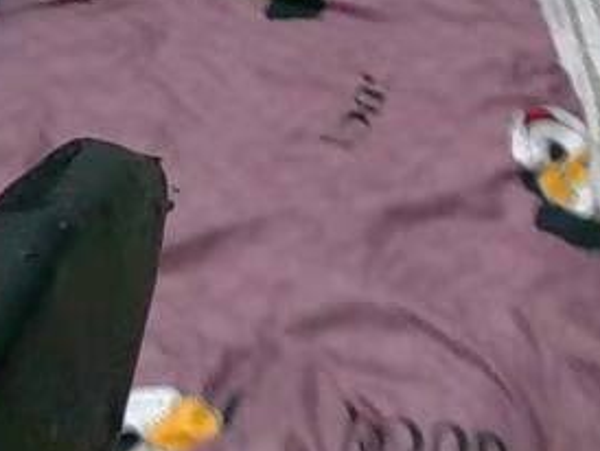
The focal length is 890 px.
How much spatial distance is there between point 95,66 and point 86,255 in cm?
66.8

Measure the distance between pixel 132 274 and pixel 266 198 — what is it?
494 mm

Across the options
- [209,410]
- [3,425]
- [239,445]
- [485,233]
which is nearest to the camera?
[3,425]

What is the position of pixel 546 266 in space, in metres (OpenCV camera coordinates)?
(0.148, 0.025, 0.534)

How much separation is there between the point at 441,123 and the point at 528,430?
0.259m

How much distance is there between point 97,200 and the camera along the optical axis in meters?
0.085

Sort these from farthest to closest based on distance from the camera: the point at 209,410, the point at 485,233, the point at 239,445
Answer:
the point at 485,233 > the point at 209,410 > the point at 239,445

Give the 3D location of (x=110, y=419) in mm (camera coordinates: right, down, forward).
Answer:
(-18, 18, 92)

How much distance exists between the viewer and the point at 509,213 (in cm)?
56.6

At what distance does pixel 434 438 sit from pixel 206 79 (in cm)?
37.4

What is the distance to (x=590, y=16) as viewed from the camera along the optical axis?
76.1cm

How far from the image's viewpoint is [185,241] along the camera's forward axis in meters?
0.561

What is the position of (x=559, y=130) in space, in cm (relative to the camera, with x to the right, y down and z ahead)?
(18.5, -6.7, 62.4)

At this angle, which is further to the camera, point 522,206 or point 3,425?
point 522,206

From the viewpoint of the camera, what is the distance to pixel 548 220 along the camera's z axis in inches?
22.20

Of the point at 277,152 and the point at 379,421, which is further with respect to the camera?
the point at 277,152

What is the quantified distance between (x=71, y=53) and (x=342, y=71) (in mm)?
224

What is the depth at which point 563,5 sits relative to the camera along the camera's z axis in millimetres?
774

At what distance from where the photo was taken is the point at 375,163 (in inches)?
23.75

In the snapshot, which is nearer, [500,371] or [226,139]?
[500,371]

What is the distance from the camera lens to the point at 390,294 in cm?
46.2

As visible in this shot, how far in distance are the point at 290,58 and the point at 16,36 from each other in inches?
9.43

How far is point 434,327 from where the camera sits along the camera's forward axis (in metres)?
0.448
